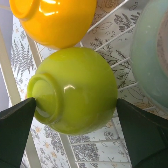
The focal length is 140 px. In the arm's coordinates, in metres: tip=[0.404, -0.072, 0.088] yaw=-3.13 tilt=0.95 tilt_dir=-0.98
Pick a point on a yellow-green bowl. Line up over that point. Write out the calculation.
Yellow-green bowl: pixel (76, 91)
Going straight down, the gripper lands at: (75, 101)
Error right in the image ≈ 0.016 m
Error up in the image ≈ 0.017 m
Image right, in the arm's axes = (cos(yaw), sin(yaw)) = (cos(-3.13), sin(-3.13)) = (-1.000, -0.012)
Image up, in the arm's axes = (-sin(yaw), cos(yaw)) = (0.012, -1.000)
Move = error right × image right + error up × image up = 0.016 × (-1.000, -0.012) + 0.017 × (0.012, -1.000) = (-0.016, -0.017) m
Goal = tip + move = (0.404, -0.072) + (-0.016, -0.017) = (0.388, -0.089) m
Length of the move = √((-0.016)² + (-0.017)²) = 0.023 m
Lined up to begin with (within 0.02 m)? 0.023 ≥ 0.02, so no
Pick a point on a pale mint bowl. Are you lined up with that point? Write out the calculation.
Pale mint bowl: pixel (167, 59)
Going straight down, the gripper lands at: (75, 101)
Error right in the image ≈ 0.085 m
Error up in the image ≈ 0.041 m
Image right, in the arm's axes = (cos(yaw), sin(yaw)) = (cos(-3.13), sin(-3.13)) = (-1.000, -0.012)
Image up, in the arm's axes = (-sin(yaw), cos(yaw)) = (0.012, -1.000)
Move = error right × image right + error up × image up = 0.085 × (-1.000, -0.012) + 0.041 × (0.012, -1.000) = (-0.085, -0.042) m
Goal = tip + move = (0.404, -0.072) + (-0.085, -0.042) = (0.319, -0.114) m
Length of the move = √((-0.085)² + (-0.042)²) = 0.095 m
Lined up (within 0.02 m)? 0.095 ≥ 0.02, so no
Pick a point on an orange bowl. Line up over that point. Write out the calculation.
Orange bowl: pixel (55, 21)
Going straight down, the gripper lands at: (75, 101)
Error right in the image ≈ -0.018 m
Error up in the image ≈ 0.085 m
Image right, in the arm's axes = (cos(yaw), sin(yaw)) = (cos(-3.13), sin(-3.13)) = (-1.000, -0.012)
Image up, in the arm's axes = (-sin(yaw), cos(yaw)) = (0.012, -1.000)
Move = error right × image right + error up × image up = -0.018 × (-1.000, -0.012) + 0.085 × (0.012, -1.000) = (0.019, -0.085) m
Goal = tip + move = (0.404, -0.072) + (0.019, -0.085) = (0.423, -0.157) m
Length of the move = √(0.019² + (-0.085)²) = 0.087 m
Lined up to begin with (within 0.02 m)? 0.087 ≥ 0.02, so no
